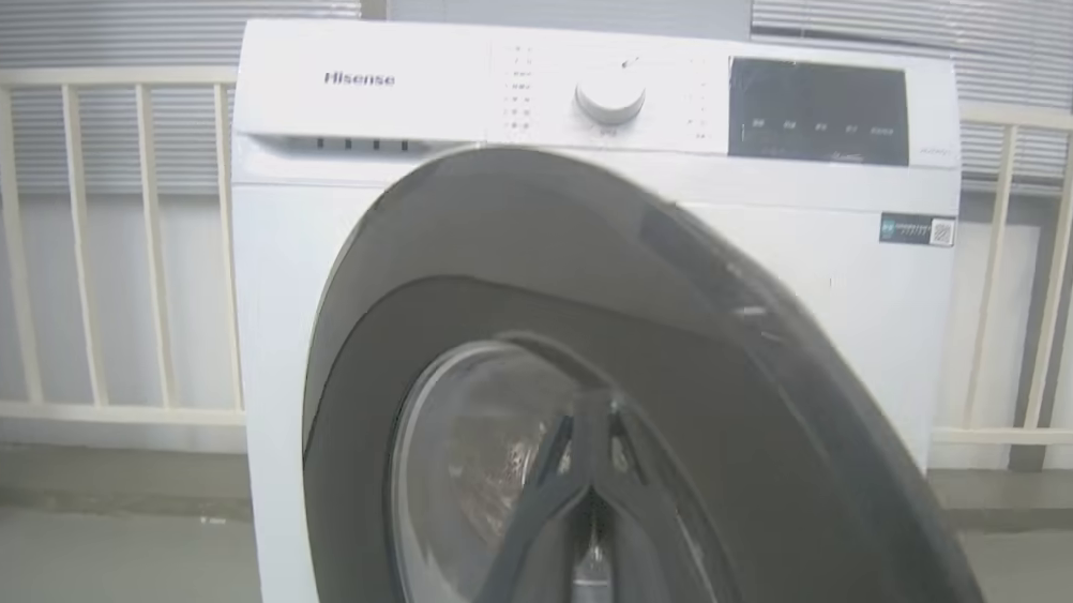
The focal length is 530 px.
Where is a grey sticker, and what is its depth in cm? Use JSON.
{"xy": [904, 228], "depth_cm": 44.3}
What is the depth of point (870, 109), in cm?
43.9
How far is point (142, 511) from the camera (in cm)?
116.6
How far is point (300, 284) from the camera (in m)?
0.423
